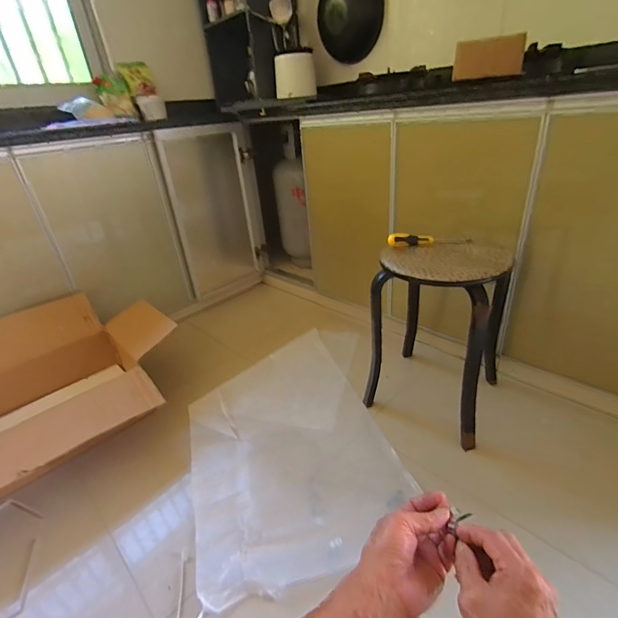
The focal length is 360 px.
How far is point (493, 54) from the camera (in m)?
0.853
